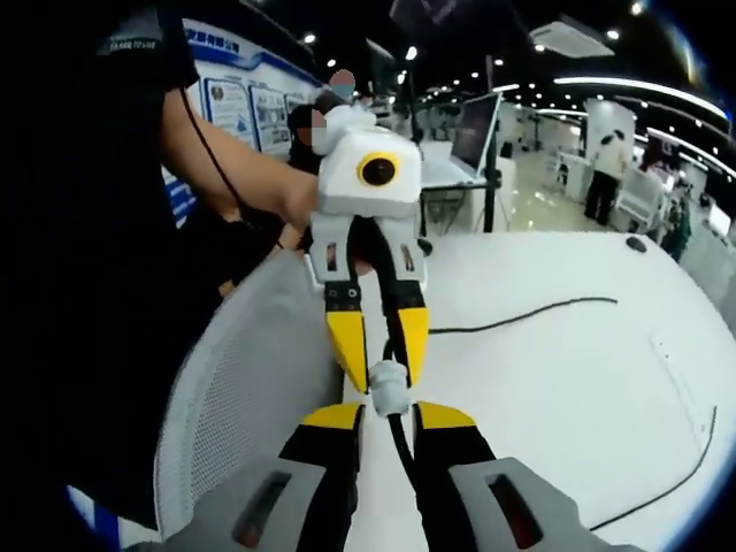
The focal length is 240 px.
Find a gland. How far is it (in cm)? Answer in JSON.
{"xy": [390, 389], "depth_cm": 11.7}
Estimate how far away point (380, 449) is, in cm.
23.6
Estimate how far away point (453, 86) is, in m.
4.064
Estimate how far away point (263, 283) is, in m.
0.299
